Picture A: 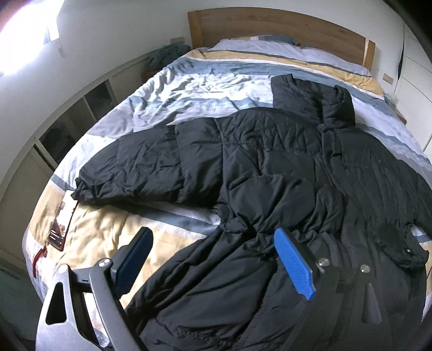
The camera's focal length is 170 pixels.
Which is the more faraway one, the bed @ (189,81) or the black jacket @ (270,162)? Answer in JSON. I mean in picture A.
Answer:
{"result": "bed"}
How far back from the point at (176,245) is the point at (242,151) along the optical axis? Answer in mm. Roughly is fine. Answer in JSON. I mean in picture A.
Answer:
{"result_mm": 45}
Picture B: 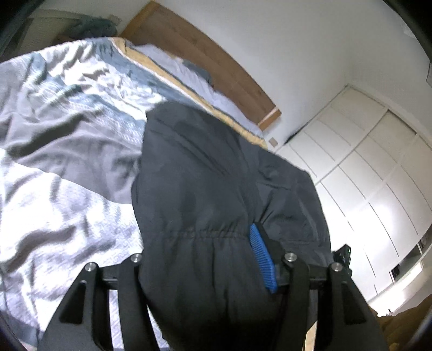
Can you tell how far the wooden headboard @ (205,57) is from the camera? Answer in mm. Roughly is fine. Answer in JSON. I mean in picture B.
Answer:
{"result_mm": 1166}
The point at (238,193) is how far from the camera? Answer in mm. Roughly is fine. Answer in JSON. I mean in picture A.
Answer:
{"result_mm": 227}
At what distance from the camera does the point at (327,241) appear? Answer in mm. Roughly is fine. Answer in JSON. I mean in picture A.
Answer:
{"result_mm": 166}
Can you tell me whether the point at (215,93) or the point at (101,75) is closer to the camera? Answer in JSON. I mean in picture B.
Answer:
{"result": "point at (101,75)"}
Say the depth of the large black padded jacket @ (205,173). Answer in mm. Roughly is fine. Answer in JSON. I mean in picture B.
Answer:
{"result_mm": 119}
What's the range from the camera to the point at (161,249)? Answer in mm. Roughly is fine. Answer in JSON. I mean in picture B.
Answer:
{"result_mm": 75}
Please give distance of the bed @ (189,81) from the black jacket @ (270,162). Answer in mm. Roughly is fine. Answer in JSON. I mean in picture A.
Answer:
{"result_mm": 619}
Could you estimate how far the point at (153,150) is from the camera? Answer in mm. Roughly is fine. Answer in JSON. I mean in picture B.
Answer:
{"result_mm": 115}
